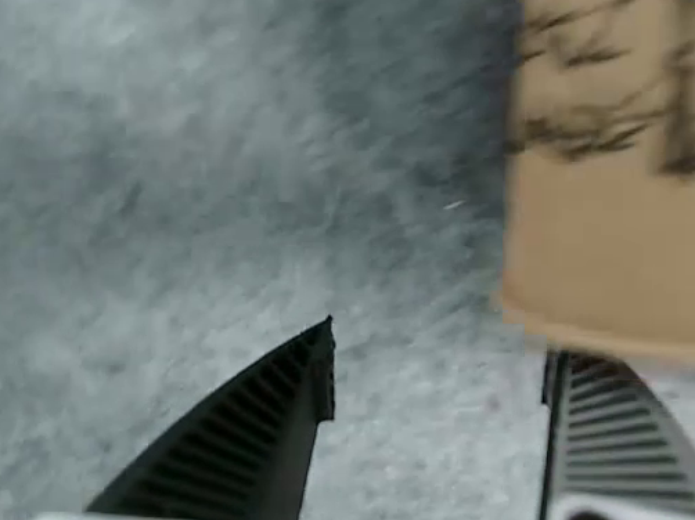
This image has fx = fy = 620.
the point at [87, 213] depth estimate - 15.9 centimeters
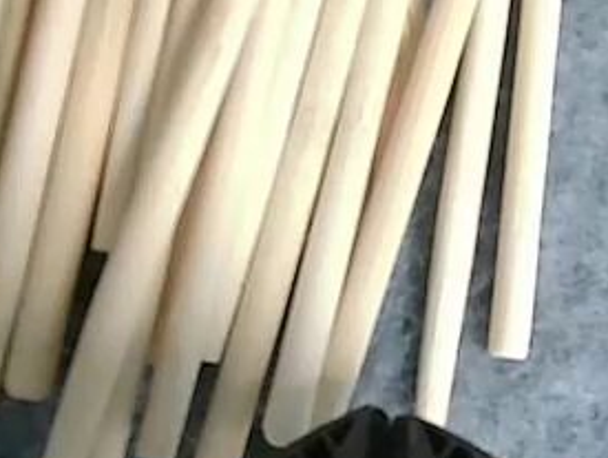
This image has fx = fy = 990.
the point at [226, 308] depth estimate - 13.3 centimeters
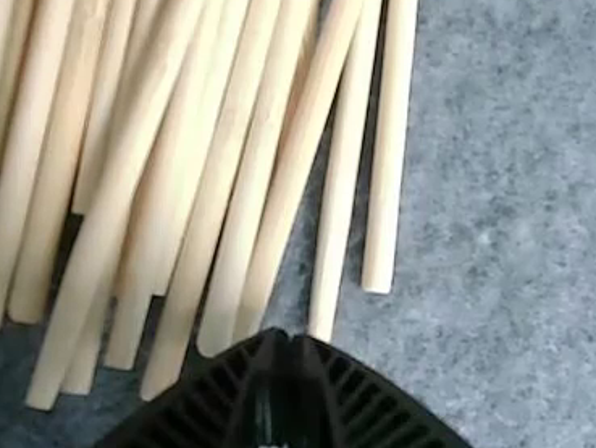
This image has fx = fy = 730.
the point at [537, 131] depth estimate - 15.2 centimeters
